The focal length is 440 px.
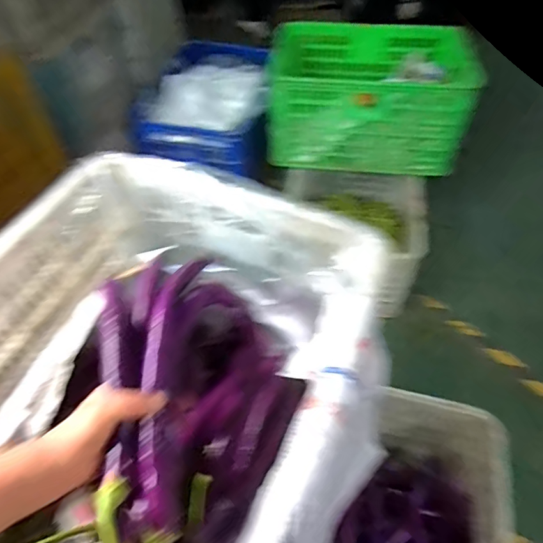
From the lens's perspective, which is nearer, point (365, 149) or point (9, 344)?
point (9, 344)

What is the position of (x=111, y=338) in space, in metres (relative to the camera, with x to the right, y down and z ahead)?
(-0.156, 0.066, 0.429)

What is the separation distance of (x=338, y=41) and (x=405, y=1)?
3.399ft

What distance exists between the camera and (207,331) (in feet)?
2.176

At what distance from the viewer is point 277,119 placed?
1434 mm

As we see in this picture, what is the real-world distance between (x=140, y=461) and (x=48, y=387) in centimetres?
16.2

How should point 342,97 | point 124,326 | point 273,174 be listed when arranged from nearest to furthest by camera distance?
point 124,326, point 342,97, point 273,174

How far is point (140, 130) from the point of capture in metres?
1.528

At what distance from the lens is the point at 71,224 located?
1.887 ft

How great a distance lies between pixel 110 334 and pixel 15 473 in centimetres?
13.6

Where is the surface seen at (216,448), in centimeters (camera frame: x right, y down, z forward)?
(-7.2, 23.3, 58.1)

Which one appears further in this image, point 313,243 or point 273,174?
point 273,174

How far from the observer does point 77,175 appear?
583 mm

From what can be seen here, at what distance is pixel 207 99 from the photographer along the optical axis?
66.25 inches

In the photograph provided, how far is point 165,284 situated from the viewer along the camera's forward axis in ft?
1.570

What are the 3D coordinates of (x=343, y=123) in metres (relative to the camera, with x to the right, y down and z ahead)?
(0.234, -0.481, 1.434)

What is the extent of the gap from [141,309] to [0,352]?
8.99 inches

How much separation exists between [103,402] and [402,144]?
4.249 ft

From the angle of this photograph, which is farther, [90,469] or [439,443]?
[439,443]

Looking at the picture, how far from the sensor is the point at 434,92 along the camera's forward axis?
133.7cm

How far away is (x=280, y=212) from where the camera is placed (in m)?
0.547

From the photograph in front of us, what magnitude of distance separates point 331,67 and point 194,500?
1.485 meters

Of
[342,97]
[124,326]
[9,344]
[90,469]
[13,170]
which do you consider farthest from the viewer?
[342,97]
